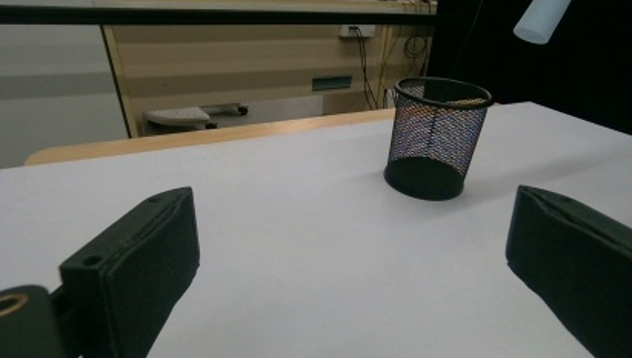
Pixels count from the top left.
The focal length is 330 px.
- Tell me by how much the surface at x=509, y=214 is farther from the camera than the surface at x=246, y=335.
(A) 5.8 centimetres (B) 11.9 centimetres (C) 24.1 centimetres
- B
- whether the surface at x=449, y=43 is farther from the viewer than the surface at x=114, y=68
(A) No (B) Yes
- B
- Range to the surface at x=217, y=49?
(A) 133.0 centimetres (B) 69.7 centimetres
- A
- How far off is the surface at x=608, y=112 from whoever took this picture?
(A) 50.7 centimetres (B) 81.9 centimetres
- B
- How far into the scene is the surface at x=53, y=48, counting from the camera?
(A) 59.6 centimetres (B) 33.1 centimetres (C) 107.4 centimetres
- C
